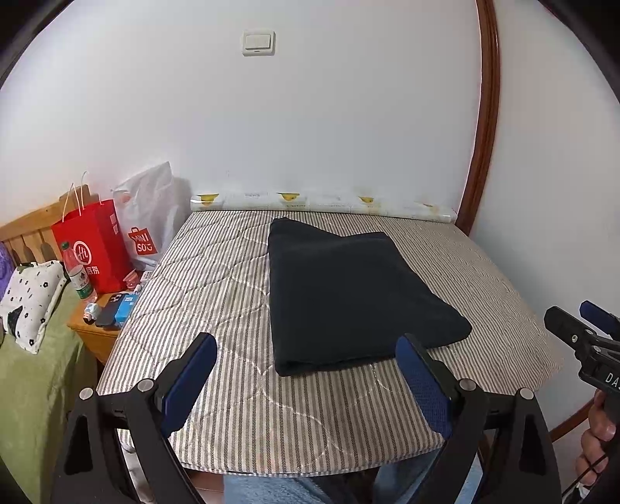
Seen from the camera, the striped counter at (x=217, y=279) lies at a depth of 42.3 centimetres.
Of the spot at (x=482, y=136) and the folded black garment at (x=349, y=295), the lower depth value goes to the folded black garment at (x=349, y=295).
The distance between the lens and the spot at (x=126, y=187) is 48.0 centimetres.
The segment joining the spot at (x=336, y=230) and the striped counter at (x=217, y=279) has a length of 32.7 centimetres.
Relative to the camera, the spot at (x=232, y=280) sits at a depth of 42.3 centimetres.
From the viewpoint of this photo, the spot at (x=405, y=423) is 23.6 centimetres away.
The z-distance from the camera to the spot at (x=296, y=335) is 31.6 centimetres.
